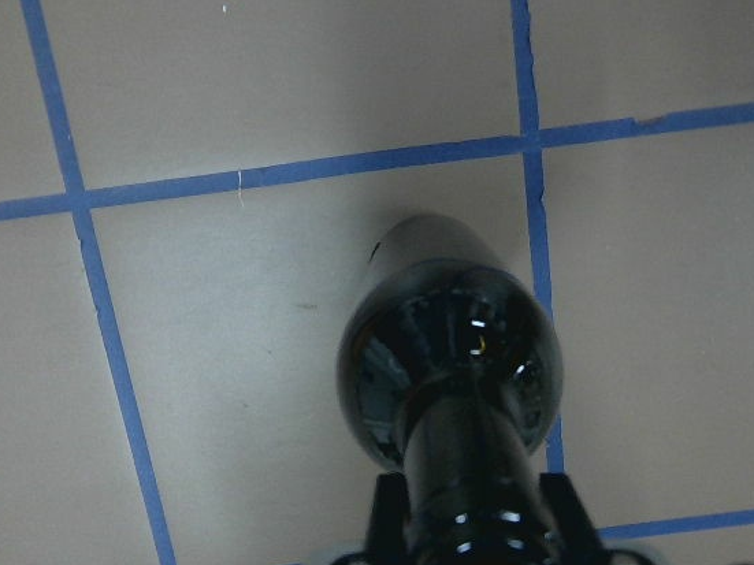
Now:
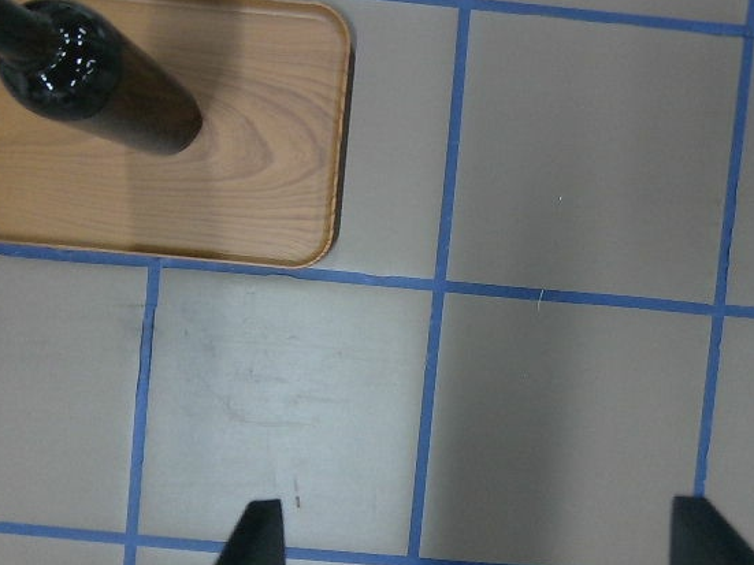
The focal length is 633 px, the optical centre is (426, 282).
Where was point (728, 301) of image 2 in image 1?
[544, 124]
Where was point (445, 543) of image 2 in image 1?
[210, 554]
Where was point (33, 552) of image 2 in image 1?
out of view
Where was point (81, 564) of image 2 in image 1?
out of view
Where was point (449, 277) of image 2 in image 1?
[89, 184]
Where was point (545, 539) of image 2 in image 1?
[346, 523]
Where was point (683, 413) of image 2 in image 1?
hidden
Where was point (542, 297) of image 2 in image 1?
[243, 183]
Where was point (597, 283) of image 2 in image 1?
[325, 141]
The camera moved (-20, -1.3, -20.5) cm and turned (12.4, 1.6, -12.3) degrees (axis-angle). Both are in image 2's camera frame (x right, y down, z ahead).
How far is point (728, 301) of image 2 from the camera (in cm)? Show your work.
Match in image 1: (544, 124)
Lens distortion: small
Corrected for the turn = (544, 124) rotated by (-12.4, -1.6, 12.3) degrees = (539, 289)
Parallax in x = 539 − 728 = -189 px
Pixels from centre = 539 − 426 = 113 px
Depth = (focal length × move right − pixels from centre × move ahead) ÷ parallax = (633 × (-20) − 113 × (-20.5)) ÷ (-189) = (-12660 − (-2316.5)) ÷ (-189) = -10343.5 ÷ (-189) = 54.7 cm
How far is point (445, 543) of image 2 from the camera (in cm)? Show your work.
Match in image 1: (210, 554)
Lens distortion: small
Corrected for the turn = (210, 554) rotated by (-12.4, -1.6, 12.3) degrees = (86, 674)
Parallax in x = 86 − 445 = -359 px
Pixels from centre = 86 − 426 = -340 px
Depth = (focal length × move right − pixels from centre × move ahead) ÷ parallax = (633 × (-20) − (-340) × (-20.5)) ÷ (-359) = (-12660 − 6970) ÷ (-359) = -19630 ÷ (-359) = 54.7 cm
